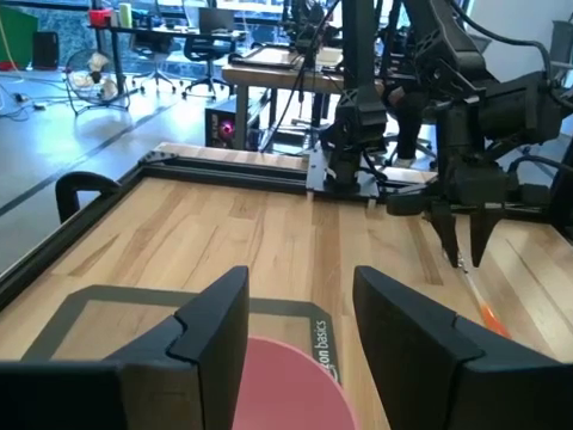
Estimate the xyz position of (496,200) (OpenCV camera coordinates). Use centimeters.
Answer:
(24.8, -1.8, 46.9)

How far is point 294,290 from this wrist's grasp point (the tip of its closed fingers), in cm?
36.7

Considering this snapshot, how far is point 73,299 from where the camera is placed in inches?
16.63

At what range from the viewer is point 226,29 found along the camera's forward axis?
365.1 cm

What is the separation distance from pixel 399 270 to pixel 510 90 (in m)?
0.252

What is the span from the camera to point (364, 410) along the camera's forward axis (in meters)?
0.338

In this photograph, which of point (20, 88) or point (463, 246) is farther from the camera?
point (20, 88)

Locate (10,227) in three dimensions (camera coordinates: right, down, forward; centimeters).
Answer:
(-153.1, 6.9, 205.2)

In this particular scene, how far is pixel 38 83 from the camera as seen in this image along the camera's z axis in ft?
14.145

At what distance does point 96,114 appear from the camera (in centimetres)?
388.9

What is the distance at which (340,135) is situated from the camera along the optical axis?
2.135 feet

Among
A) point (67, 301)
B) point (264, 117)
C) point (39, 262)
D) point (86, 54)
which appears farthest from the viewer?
point (86, 54)

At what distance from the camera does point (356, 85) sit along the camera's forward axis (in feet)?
2.064

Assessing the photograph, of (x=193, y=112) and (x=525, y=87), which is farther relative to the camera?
(x=193, y=112)

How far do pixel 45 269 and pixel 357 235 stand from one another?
42.9cm

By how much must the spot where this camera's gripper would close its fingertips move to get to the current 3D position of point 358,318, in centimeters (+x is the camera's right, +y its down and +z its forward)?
(1.4, 0.7, -0.7)

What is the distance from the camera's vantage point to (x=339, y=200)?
698 mm

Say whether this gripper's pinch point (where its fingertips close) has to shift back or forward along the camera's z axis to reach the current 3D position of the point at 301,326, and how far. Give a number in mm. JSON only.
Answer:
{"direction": "forward", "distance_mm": 311}

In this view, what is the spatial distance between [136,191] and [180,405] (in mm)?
667

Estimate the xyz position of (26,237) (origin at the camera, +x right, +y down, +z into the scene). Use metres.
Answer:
(-1.391, 0.118, 1.989)

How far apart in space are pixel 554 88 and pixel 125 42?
14.699ft

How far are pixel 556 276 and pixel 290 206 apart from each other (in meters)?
0.397

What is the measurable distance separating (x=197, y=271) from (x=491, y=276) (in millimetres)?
392

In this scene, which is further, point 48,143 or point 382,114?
point 48,143

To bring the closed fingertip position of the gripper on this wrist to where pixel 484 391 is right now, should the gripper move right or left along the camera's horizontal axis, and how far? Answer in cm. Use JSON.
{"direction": "right", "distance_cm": 2.2}

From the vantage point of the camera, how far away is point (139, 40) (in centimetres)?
385.5

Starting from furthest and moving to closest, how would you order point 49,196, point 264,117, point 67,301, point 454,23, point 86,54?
point 86,54 → point 264,117 → point 49,196 → point 454,23 → point 67,301
